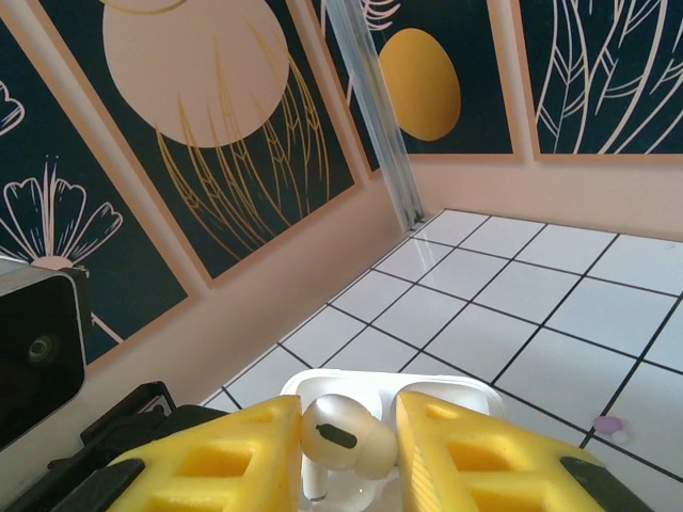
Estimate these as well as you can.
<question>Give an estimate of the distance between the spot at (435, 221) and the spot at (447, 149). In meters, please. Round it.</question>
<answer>0.13 m</answer>
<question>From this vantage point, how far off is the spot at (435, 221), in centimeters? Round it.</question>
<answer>77 cm</answer>
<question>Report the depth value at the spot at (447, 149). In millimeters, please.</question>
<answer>714 mm</answer>
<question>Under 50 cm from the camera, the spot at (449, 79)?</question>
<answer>no</answer>
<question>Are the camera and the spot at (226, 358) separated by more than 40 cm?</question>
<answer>yes</answer>
